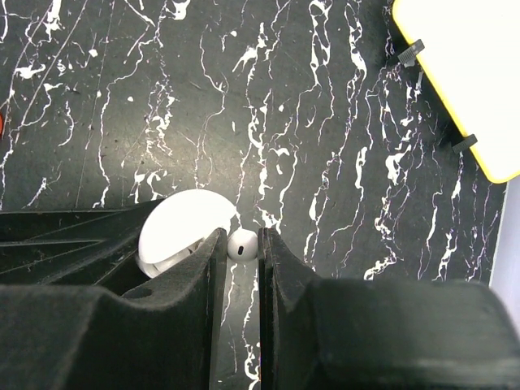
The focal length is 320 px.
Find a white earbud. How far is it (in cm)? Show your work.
Position in the image: (242, 243)
Opposite edges: (242, 229), (242, 262)
Size in pixels = 262 - 229 = 33 px
Physical size ~ 1.5 cm
Depth = focal length * physical size / size in pixels = 320 * 1.5 / 33 = 14.5 cm
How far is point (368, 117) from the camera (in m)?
0.40
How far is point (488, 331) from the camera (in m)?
0.03
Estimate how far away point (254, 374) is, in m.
0.36
